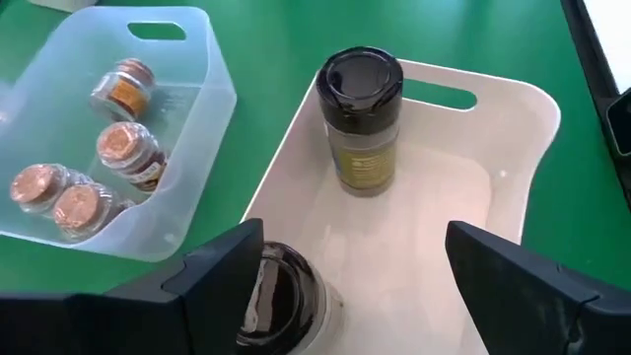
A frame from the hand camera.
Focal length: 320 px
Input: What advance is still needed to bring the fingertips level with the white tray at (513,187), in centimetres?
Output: 8.9 cm
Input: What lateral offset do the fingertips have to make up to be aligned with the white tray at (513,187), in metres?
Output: right: 0.112 m
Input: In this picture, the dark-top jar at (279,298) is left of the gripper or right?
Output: left
